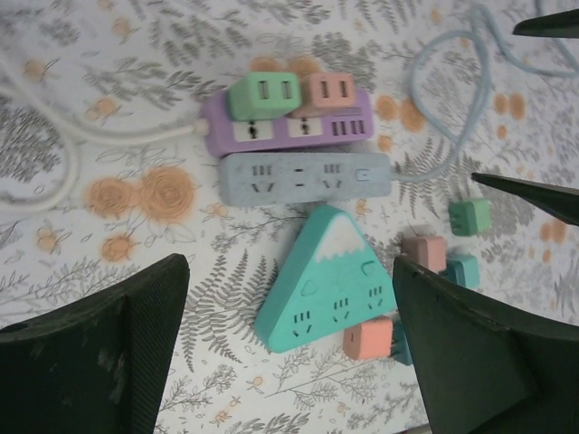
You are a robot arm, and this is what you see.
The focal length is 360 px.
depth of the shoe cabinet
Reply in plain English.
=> The camera can't see the shoe cabinet from here.
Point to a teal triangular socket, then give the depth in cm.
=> (x=330, y=276), 31.4 cm
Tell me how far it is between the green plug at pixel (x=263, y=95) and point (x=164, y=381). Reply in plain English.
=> Roughly 18.7 cm in a straight line.
